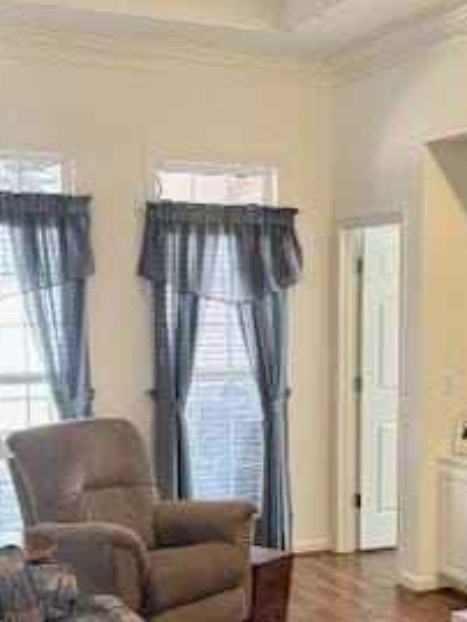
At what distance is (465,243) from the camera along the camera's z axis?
5981mm

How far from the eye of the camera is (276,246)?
6.64 m

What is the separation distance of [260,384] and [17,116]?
2070mm

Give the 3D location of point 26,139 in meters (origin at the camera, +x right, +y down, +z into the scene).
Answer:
(-1.14, -0.94, 6.25)

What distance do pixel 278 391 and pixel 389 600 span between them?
4.88 feet

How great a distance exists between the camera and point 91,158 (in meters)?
6.37

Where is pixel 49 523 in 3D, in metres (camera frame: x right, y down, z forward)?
(-0.86, 1.00, 5.07)

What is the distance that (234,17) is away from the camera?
6054mm

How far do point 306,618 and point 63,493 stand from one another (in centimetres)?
142

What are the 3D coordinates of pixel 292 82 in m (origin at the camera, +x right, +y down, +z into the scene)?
(0.38, -1.42, 6.86)

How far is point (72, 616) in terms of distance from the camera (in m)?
4.07

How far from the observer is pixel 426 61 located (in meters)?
5.91

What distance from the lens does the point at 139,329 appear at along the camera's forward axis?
21.1ft

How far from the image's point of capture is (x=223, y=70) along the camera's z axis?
6.67m

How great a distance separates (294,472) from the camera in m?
6.91

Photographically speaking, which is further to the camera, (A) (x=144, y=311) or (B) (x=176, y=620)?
(A) (x=144, y=311)

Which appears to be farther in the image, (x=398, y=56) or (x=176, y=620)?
(x=398, y=56)

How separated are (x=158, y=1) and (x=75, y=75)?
0.75 m

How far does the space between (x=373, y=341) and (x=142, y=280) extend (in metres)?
1.57

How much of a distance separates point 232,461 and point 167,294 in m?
1.11

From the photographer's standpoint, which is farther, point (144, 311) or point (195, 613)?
point (144, 311)
